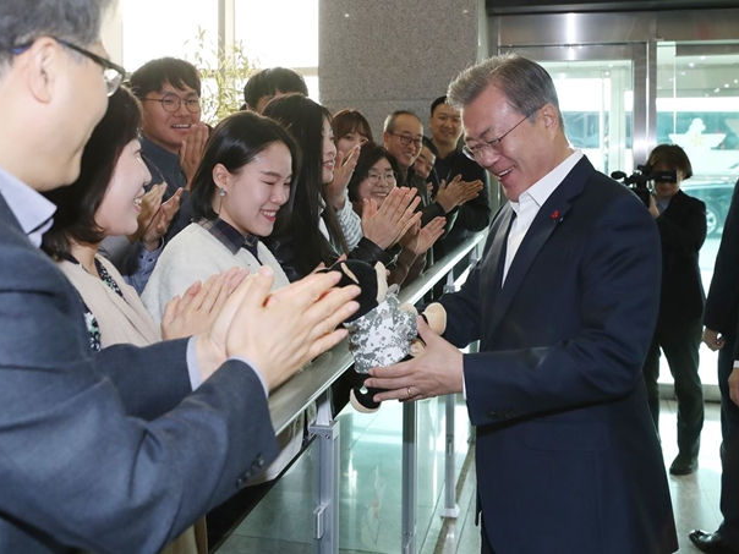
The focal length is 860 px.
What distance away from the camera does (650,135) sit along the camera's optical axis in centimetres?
647

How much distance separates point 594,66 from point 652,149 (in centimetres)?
84

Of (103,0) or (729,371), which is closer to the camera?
(103,0)

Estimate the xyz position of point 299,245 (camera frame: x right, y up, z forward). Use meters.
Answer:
(-0.24, 0.11, 2.95)

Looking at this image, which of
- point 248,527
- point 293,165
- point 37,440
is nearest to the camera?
point 37,440

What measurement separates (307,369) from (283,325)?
2.77 feet

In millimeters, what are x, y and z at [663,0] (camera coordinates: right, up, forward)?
(2098, 1972, 6200)

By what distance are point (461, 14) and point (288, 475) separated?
180 inches

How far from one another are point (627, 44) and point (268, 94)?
11.8 feet

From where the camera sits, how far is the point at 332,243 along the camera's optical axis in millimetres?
3307

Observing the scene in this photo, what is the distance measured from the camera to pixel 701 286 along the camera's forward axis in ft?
17.0

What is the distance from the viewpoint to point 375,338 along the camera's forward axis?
71.1 inches

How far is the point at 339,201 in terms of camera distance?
3.69 meters

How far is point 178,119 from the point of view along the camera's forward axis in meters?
3.46

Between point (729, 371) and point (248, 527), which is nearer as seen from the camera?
point (248, 527)

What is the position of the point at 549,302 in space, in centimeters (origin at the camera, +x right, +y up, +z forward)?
(42, -6, 201)

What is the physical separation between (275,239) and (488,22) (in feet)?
13.8

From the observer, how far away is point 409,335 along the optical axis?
71.5 inches

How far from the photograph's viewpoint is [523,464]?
2056 millimetres

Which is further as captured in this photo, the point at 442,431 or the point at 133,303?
the point at 442,431

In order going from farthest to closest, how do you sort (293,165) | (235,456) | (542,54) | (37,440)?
(542,54) → (293,165) → (235,456) → (37,440)

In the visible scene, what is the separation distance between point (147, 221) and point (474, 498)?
2633 millimetres

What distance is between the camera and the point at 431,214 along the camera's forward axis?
449 cm
